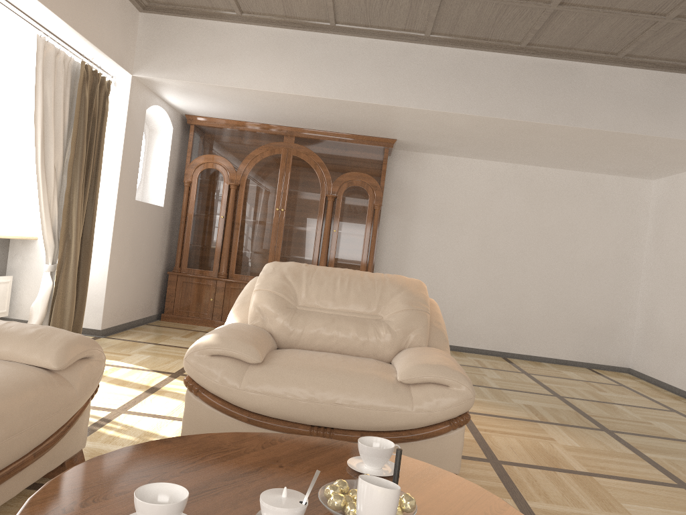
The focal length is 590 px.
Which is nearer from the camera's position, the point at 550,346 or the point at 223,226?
the point at 223,226

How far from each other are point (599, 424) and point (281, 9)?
4.02 m

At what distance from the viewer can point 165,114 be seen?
243 inches

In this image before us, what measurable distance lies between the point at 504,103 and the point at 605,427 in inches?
107

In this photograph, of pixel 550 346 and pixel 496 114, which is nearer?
pixel 496 114

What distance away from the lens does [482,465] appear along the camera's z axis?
9.94 ft

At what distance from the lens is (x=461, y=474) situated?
2852mm

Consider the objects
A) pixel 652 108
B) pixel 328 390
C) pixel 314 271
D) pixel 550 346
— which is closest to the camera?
pixel 328 390

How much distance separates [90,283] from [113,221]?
1.91 ft

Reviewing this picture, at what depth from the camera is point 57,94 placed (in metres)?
4.38

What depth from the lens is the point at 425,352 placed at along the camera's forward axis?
9.31ft

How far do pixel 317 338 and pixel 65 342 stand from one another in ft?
4.24

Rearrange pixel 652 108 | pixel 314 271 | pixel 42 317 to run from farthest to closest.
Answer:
pixel 652 108
pixel 42 317
pixel 314 271

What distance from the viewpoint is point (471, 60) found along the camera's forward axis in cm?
510

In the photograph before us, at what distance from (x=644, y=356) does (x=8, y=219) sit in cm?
666

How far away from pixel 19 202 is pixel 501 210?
5.08 m

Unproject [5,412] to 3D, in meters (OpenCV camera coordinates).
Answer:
(-0.98, 0.45, 1.73)

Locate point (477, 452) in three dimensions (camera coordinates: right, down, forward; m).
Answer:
(0.73, 1.06, 3.22)

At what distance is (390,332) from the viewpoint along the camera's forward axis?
3098 mm

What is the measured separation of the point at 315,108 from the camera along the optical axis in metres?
5.56

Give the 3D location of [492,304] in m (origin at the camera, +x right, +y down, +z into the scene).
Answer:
(1.78, 0.56, 7.08)

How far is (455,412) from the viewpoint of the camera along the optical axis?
2.56m

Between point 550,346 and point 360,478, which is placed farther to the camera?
point 550,346
